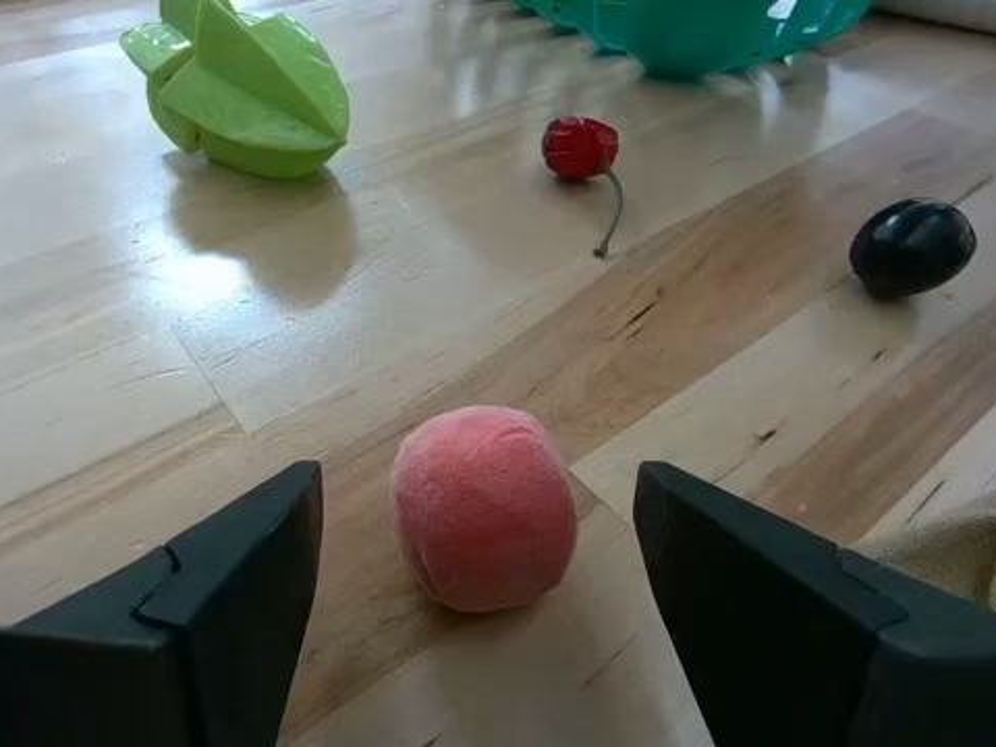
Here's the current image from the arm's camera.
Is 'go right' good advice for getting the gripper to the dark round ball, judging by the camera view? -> yes
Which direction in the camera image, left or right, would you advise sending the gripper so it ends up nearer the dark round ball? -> right
